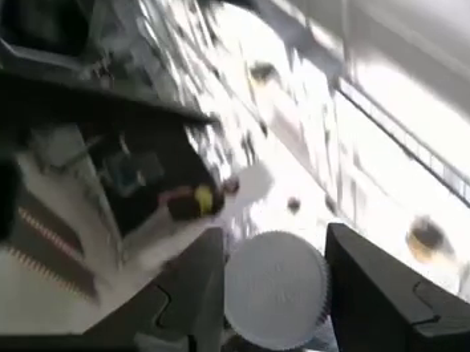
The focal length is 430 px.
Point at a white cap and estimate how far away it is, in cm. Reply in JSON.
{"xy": [278, 274], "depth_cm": 10.1}
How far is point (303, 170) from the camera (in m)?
4.33
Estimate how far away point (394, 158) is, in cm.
359.0
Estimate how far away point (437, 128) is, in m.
3.09
